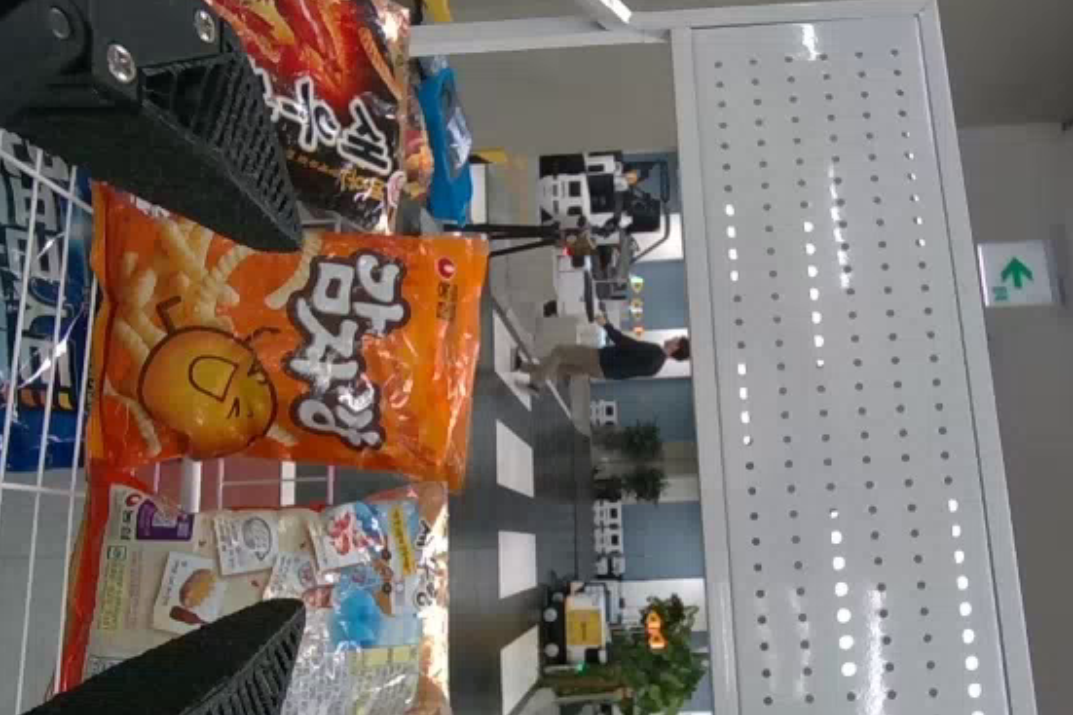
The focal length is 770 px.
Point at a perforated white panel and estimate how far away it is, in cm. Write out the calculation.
Pixel: (863, 449)
Opposite edges: (701, 469), (999, 438)
Size in pixels = √((999 − 701)² + (469 − 438)²) = 300 px
True size ≈ 18.8 cm
Depth = focal length × true size / size in pixels = 770 × 18.8 / 300 = 48.3 cm
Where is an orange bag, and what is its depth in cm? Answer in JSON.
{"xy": [261, 349], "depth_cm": 43.8}
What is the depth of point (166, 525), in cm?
39.6
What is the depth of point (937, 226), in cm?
50.8
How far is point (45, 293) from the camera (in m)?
0.453
